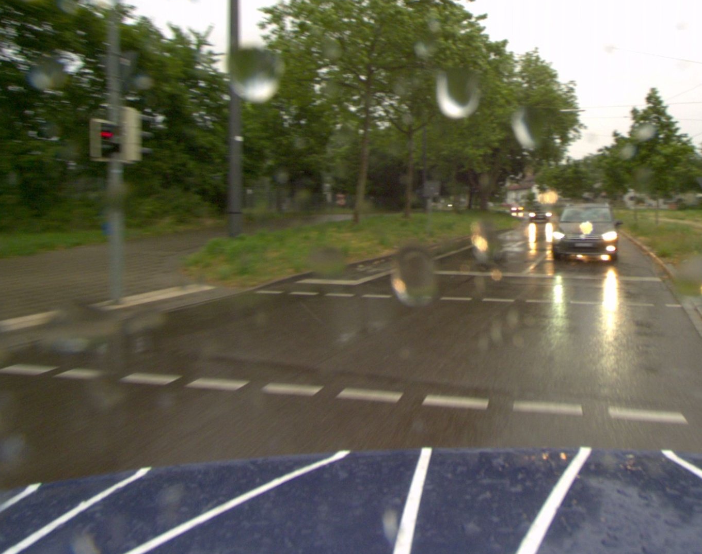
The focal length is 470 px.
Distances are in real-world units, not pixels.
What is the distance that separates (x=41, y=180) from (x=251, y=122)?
11184mm

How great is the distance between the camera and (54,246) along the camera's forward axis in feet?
47.2

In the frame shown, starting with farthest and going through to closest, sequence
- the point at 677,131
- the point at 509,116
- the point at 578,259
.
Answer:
the point at 509,116
the point at 677,131
the point at 578,259

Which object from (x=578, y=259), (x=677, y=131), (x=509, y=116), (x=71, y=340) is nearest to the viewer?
(x=71, y=340)

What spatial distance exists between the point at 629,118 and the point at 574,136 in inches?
774

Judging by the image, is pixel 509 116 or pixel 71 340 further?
pixel 509 116

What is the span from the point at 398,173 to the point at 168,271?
37.5 metres

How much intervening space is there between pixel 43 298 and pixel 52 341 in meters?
2.85

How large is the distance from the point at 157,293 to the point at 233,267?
2.12 meters

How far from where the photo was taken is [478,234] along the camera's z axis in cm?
2432

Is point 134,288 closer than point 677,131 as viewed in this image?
Yes

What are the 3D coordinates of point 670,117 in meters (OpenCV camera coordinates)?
(14.33, -6.99, 18.32)

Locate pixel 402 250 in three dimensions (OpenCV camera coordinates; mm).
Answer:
(1899, -920, 16287)

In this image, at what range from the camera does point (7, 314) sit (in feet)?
27.1

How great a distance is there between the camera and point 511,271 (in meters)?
11.8

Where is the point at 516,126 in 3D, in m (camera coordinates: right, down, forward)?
(15.58, -13.90, 40.66)

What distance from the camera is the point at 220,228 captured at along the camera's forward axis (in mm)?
21862

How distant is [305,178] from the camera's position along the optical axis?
102ft

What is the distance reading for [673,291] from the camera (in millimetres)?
8405

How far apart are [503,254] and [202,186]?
14127 millimetres

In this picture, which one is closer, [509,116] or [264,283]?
[264,283]

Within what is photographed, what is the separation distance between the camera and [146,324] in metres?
7.75

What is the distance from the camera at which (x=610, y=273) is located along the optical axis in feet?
34.9
